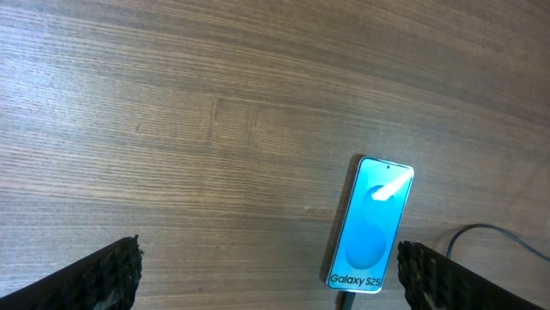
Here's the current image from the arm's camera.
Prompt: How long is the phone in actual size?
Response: 14.6 cm.

